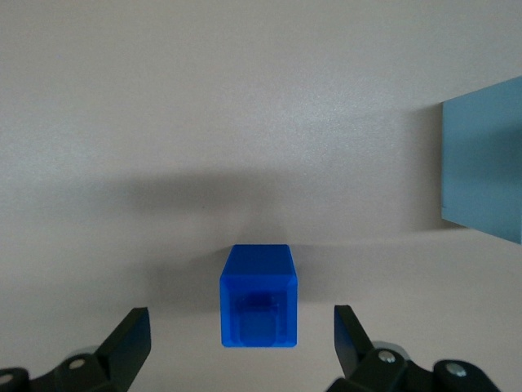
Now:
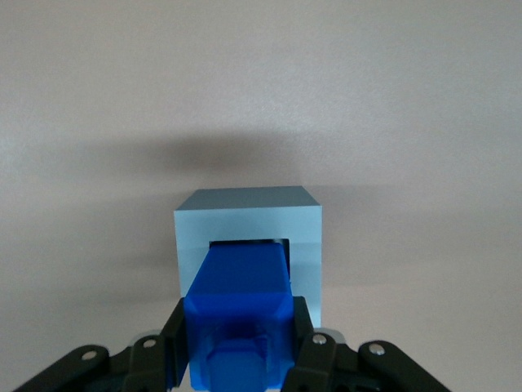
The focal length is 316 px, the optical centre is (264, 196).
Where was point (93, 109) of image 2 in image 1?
[336, 16]
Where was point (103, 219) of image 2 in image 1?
[336, 141]
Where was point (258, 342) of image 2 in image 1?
moved
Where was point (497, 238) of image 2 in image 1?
out of view
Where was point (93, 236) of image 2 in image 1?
[323, 162]
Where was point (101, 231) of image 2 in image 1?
[333, 156]
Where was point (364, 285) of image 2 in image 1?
out of view
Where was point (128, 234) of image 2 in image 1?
[363, 159]
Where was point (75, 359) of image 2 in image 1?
on the gripper
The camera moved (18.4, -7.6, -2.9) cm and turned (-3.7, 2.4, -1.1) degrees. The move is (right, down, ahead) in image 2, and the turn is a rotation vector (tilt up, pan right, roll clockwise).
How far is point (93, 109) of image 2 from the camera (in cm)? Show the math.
In image 1: (336, 16)
Lens distortion: small
Without the rotation = (336, 16) rotated by (3.7, -2.4, 1.1) degrees = (329, -9)
Parallax in x = 329 - 93 = 236 px
Pixels from centre = 329 - 264 = 65 px
Depth = (focal length · move right - pixels from centre · move ahead) / parallax = (316 · 18.4 - 65 · (-2.9)) / 236 = (5814.4 - (-188.5)) / 236 = 6002.9 / 236 = 25.4 cm
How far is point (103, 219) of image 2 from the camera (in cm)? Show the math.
In image 1: (336, 141)
Lens distortion: small
Without the rotation = (336, 141) rotated by (3.7, -2.4, 1.1) degrees = (324, 122)
Parallax in x = 324 - 103 = 221 px
Pixels from centre = 324 - 264 = 60 px
Depth = (focal length · move right - pixels from centre · move ahead) / parallax = (316 · 18.4 - 60 · (-2.9)) / 221 = (5814.4 - (-174)) / 221 = 5988.4 / 221 = 27.1 cm
